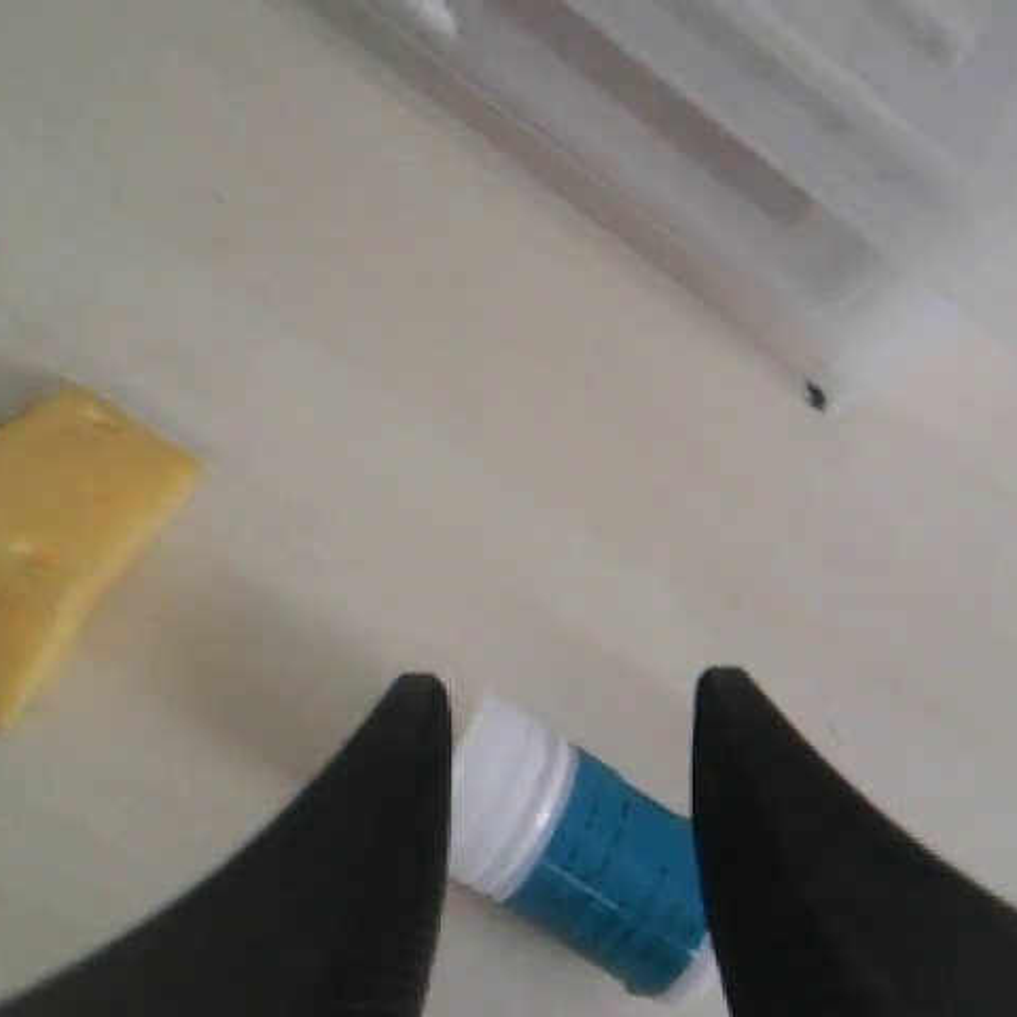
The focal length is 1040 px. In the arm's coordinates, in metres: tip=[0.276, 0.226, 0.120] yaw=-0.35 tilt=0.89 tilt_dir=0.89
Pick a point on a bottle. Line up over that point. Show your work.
Bottle: pixel (594, 850)
Where the gripper would land: (334, 864)
Gap right in the image ≈ 0.046 m
Gap up in the image ≈ 0.001 m
Image right, in the arm's axes = (cos(yaw), sin(yaw)) = (cos(-0.35), sin(-0.35)) = (0.939, -0.343)
Image up, in the arm's axes = (-sin(yaw), cos(yaw)) = (0.343, 0.939)
Move = gap right · image right + gap up · image up = 0.046 · (0.939, -0.343) + 0.001 · (0.343, 0.939) = (0.044, -0.015) m
New position = tip + move = (0.276, 0.226) + (0.044, -0.015) = (0.320, 0.211) m
Length of the move = √(0.044² + (-0.015)²) = 0.046 m
Lined up to begin with (within 0.02 m)? 0.046 ≥ 0.02, so no
